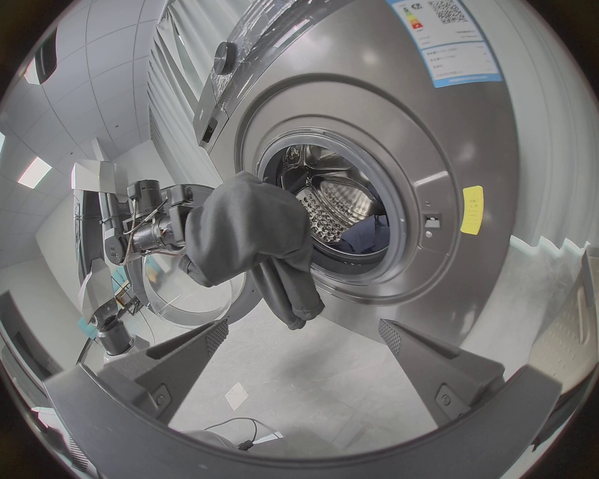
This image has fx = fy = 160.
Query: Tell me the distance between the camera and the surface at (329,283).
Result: I'd say 41.8 cm.
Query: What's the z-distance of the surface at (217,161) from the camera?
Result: The camera is 39.5 cm from the surface at (217,161).
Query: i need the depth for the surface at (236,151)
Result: Looks like 31.4 cm.
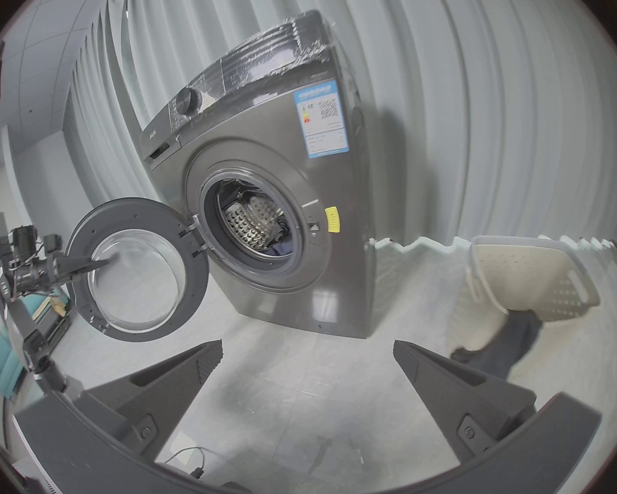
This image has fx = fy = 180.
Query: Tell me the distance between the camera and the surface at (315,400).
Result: I'd say 46.8 cm.
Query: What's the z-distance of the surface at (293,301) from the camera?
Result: The camera is 57.9 cm from the surface at (293,301).
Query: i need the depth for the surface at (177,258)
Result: Looks like 48.6 cm.
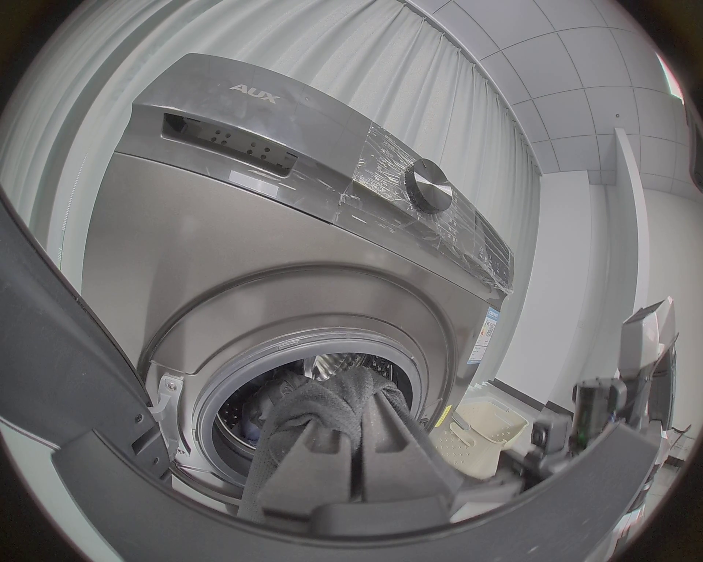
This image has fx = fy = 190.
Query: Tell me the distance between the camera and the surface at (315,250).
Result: I'd say 15.5 cm.
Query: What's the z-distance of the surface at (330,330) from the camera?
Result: The camera is 18.2 cm from the surface at (330,330).
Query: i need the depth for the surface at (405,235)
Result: Looks like 18.4 cm.
